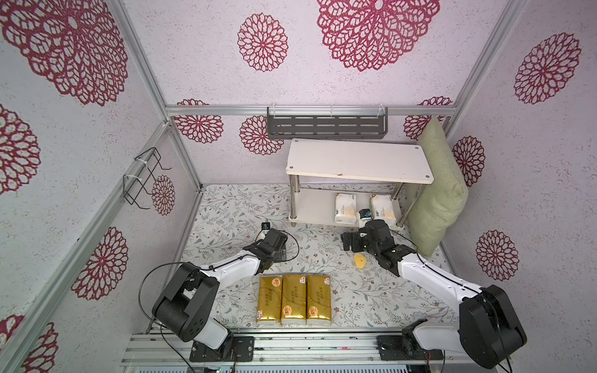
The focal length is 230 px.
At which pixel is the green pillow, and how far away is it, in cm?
(436, 205), 77.5 cm
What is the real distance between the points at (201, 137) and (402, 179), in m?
0.870
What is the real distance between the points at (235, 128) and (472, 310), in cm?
101.0
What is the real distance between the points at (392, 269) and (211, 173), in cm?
99.5
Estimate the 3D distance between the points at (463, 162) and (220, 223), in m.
1.086
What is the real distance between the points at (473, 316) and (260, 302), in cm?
59.9
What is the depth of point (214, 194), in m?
1.203
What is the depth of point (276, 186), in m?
1.235
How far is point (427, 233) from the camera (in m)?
0.884
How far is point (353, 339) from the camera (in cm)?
78.3
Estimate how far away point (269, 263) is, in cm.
69.6
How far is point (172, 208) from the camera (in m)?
1.046
